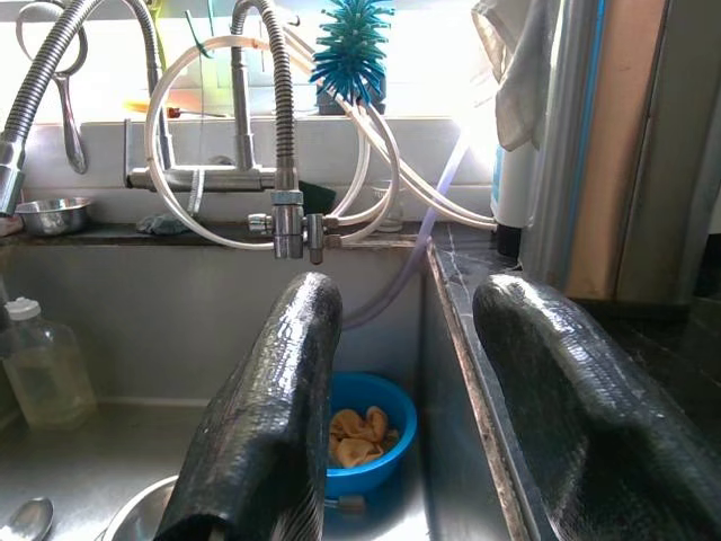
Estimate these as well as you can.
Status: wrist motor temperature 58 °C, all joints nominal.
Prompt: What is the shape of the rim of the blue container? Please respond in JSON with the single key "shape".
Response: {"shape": "round"}

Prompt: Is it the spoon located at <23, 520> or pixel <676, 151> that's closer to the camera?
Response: Pixel <676, 151>.

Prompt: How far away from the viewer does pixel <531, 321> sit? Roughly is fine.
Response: Roughly 8 centimeters.

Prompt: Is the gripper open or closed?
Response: The gripper is open.

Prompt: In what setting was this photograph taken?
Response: The photograph was taken at a sink with a metal basin.

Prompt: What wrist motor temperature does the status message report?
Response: The reported wrist motor temperature is 58 °C.

